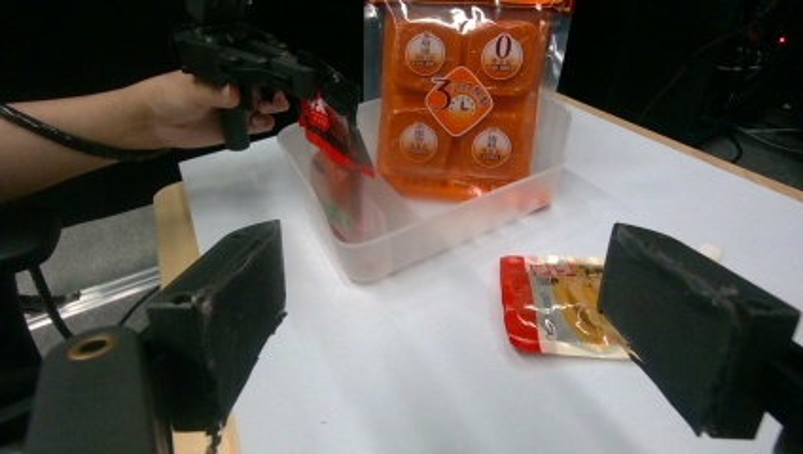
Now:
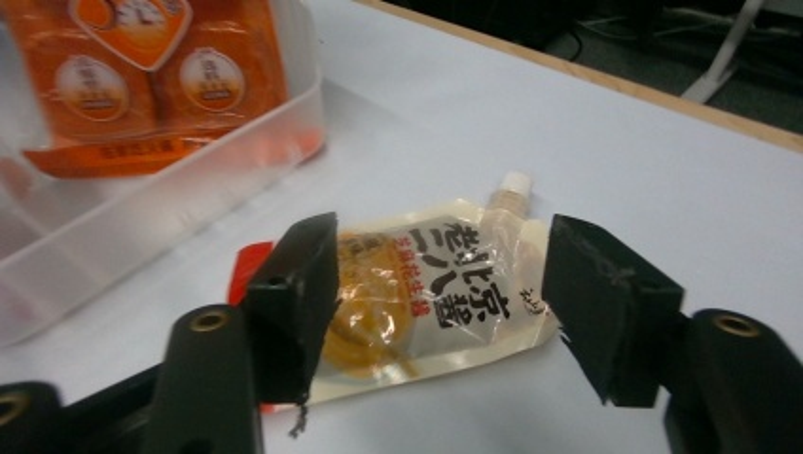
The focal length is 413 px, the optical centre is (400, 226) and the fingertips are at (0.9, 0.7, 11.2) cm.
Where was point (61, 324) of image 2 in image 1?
[387, 279]
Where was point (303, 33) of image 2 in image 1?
[560, 127]
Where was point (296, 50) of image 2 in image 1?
[549, 136]
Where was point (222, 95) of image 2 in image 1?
[494, 158]
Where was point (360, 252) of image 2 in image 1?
[592, 274]
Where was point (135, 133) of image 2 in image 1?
[430, 172]
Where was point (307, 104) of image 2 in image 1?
[551, 175]
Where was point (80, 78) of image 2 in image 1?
[415, 135]
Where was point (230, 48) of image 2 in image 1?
[508, 130]
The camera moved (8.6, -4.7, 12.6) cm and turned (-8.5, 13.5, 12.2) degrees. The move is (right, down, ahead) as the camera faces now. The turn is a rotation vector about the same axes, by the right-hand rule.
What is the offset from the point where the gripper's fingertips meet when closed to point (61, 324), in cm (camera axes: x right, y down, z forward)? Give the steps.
Same point in image 1: (387, 279)
Lens distortion: small
Without the rotation = (387, 279) rotated by (8.5, -13.5, -12.2) degrees = (294, 231)
Parallax in x = 294 - 61 = 233 px
Pixels from centre = 294 - 400 = -106 px
Depth = (focal length × move right - pixels from centre × move ahead) / parallax = (413 × 8.6 - (-106) × 12.6) / 233 = (3551.8 - (-1335.6)) / 233 = 4887.4 / 233 = 21.0 cm
Right of the camera ≈ -17.4 cm
Down from the camera ≈ 5.1 cm
From the fingertips = (right, down, depth) - fingertips = (-17.4, 5.1, 21.0) - (0.9, 0.7, 11.2) = (-18.3, 4.4, 9.8) cm
Is that point where the fingertips would close? no
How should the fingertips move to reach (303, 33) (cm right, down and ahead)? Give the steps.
Same point in image 1: (560, 127)
Lens distortion: small
Without the rotation = (560, 127) rotated by (8.5, -13.5, -12.2) degrees = (431, 45)
Parallax in x = 431 - 303 = 128 px
Pixels from centre = 431 - 400 = 31 px
Depth = (focal length × move right - pixels from centre × move ahead) / parallax = (413 × 8.6 - 31 × 12.6) / 128 = (3551.8 - 390.6) / 128 = 3161.2 / 128 = 24.7 cm
Right of the camera ≈ -5.8 cm
Down from the camera ≈ -11.7 cm
From the fingertips = (right, down, depth) - fingertips = (-5.8, -11.7, 24.7) - (0.9, 0.7, 11.2) = (-6.7, -12.4, 13.5) cm
Is that point where the fingertips would close? no
